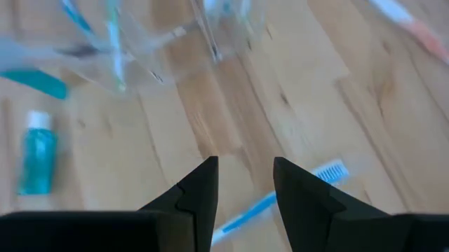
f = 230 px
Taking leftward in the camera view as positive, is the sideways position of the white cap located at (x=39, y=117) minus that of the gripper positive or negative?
positive

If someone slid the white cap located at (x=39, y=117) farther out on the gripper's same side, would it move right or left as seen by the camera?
left

